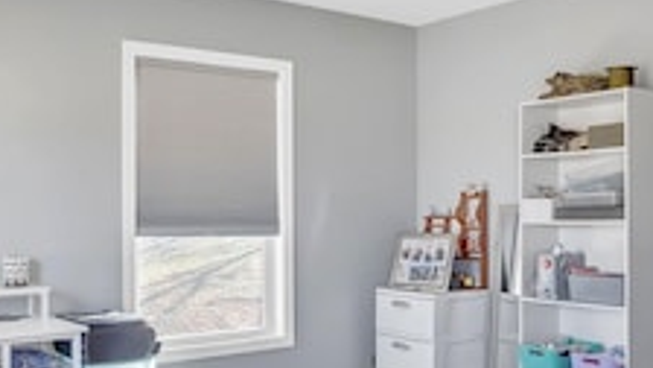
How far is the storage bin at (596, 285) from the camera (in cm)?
423.2
